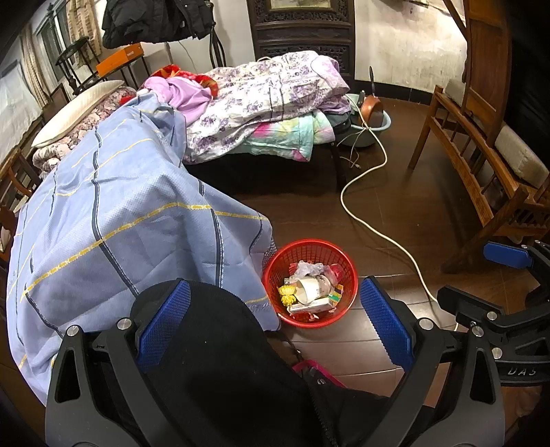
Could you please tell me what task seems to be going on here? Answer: The gripper seems to be tidying up, with assorted items gathered in a red basket.
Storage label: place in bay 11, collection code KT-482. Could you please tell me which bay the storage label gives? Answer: The label gives bay 11.
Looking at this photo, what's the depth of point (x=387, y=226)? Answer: From the lens, point (x=387, y=226) is about 69.1 centimetres away.
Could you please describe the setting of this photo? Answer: A cluttered room with a dark brown tiled floor
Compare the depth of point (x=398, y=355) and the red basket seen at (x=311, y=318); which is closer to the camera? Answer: The nearer to the camera, of point (x=398, y=355) and the red basket seen at (x=311, y=318), is point (x=398, y=355).
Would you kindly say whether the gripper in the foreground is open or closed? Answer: The gripper is open.
